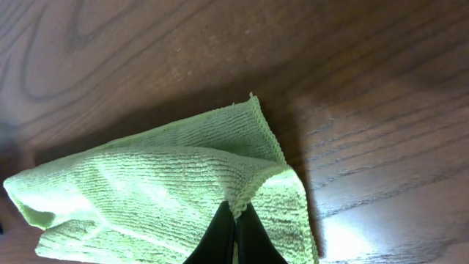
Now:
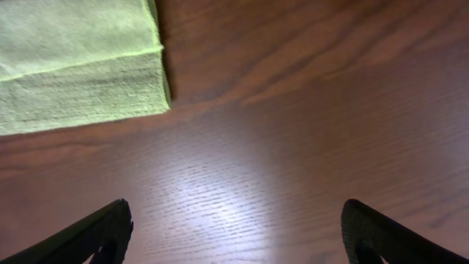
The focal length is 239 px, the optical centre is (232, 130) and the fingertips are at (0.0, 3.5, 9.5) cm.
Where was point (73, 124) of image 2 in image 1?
out of view
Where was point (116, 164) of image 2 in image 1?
out of view
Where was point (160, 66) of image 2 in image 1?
[306, 222]
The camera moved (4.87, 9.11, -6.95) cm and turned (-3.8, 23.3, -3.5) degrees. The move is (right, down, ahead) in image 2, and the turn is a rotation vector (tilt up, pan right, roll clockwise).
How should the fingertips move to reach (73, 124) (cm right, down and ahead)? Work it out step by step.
Match in image 1: out of view, so can't triangulate
Depth by eye ≈ 23.9 cm
Right of the camera ≈ -16.1 cm
Down from the camera ≈ -0.7 cm
From the fingertips = (right, down, depth) - fingertips = (-16.1, -0.7, 23.9) - (0.0, 3.5, 9.5) = (-16.1, -4.2, 14.4) cm
Between the fingers? no
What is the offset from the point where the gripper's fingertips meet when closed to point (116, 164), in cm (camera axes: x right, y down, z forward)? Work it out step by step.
Match in image 1: out of view, so can't triangulate
Depth by eye ≈ 24.9 cm
Right of the camera = (x - centre x) * depth / focal length = (116 - 232) * 24.9 / 239 = -12.1 cm
Down from the camera = (y - centre y) * depth / focal length = (164 - 130) * 24.9 / 239 = 3.5 cm
From the fingertips = (right, down, depth) - fingertips = (-12.1, 3.5, 24.9) - (0.0, 3.5, 9.5) = (-12.1, 0.0, 15.4) cm
Between the fingers? no
